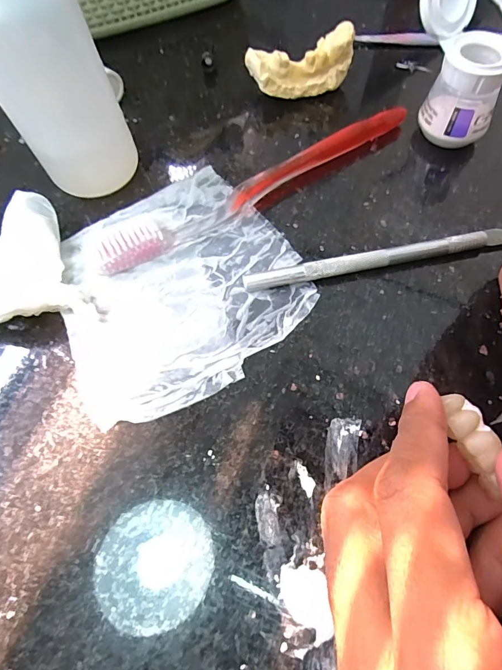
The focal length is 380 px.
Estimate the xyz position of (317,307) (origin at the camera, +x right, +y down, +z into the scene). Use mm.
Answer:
(31, -13, 170)

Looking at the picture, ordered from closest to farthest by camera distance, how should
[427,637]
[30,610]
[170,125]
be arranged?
[427,637], [30,610], [170,125]

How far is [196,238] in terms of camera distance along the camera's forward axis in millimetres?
190

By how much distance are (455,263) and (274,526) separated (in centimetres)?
13.9

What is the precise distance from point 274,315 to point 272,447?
5.6cm

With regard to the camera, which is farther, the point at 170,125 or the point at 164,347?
the point at 170,125

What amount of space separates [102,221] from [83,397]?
0.091m

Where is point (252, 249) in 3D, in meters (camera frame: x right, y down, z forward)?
(0.001, -0.042, 0.186)

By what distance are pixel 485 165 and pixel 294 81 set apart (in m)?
0.121

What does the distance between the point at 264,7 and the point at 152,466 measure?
1.989 ft

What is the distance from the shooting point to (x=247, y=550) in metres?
0.134

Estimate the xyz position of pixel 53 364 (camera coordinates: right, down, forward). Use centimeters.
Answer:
(-8.3, 1.2, 16.8)

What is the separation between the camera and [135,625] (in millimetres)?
128

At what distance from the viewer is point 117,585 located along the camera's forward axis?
0.439 feet

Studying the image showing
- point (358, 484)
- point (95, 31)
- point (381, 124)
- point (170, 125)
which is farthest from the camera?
point (95, 31)

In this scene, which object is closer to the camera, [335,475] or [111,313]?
[335,475]

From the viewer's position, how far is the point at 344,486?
0.112 m

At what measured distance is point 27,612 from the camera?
0.435ft

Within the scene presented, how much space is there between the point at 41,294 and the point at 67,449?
0.220 ft

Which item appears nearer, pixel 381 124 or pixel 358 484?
pixel 358 484

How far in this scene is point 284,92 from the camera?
0.725 feet

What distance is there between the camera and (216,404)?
0.156 meters

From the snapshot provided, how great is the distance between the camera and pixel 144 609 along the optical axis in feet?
0.426
